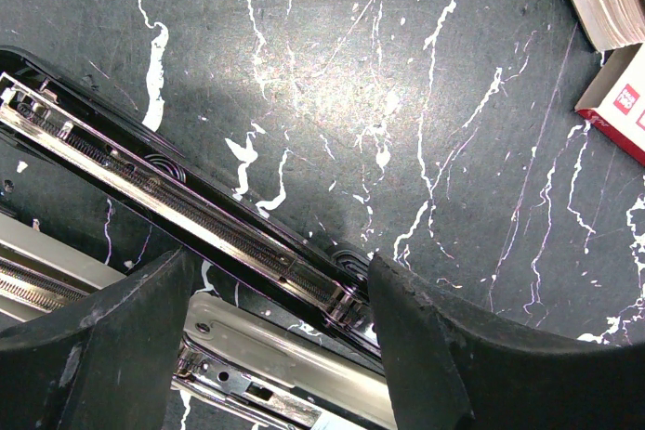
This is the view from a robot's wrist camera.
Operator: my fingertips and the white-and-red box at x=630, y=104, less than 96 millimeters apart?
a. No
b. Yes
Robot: a
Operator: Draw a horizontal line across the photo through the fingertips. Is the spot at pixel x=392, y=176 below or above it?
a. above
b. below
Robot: a
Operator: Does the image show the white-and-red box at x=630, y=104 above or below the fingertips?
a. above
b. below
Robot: a
